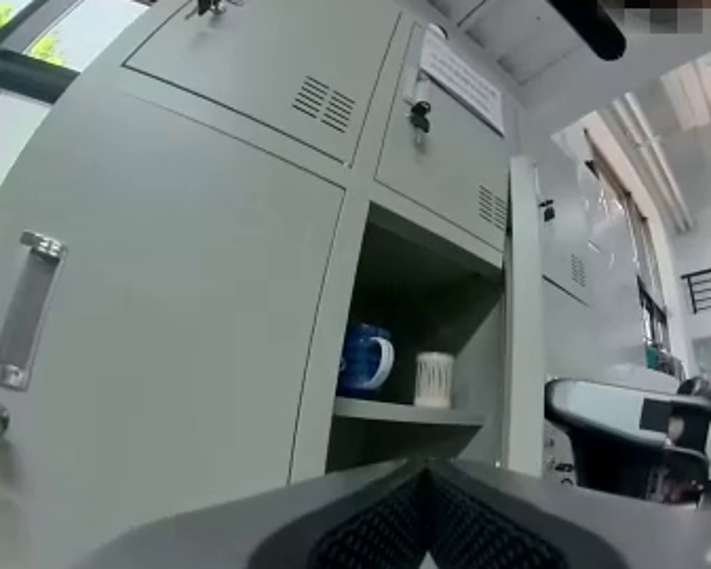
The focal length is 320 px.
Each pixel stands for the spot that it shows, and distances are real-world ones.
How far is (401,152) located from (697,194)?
698.2 cm

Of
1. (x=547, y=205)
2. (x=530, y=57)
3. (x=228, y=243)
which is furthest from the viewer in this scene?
(x=530, y=57)

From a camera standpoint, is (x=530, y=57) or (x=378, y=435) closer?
(x=378, y=435)

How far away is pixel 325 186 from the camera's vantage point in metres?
0.331

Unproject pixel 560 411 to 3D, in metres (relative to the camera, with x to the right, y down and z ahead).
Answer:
(0.124, 0.079, 0.160)

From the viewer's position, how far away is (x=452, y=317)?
21.02 inches

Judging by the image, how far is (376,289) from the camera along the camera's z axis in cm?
58.6

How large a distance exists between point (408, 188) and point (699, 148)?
609.9 cm

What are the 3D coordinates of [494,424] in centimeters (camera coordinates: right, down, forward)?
(19.1, 20.1, 39.4)

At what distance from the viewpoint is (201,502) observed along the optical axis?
20.6 centimetres

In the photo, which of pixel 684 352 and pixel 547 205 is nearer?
pixel 547 205

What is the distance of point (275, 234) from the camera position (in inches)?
11.55

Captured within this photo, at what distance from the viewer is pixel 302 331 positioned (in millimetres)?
281

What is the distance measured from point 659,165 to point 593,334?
566.8 centimetres

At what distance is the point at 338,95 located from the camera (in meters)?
0.373

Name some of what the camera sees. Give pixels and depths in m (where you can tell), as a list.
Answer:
- handle (22, 308)
- blue mug (368, 361): 0.369 m
- white cup (431, 382): 0.411 m

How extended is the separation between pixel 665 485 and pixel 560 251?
1.665 feet

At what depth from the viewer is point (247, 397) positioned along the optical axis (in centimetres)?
24.5
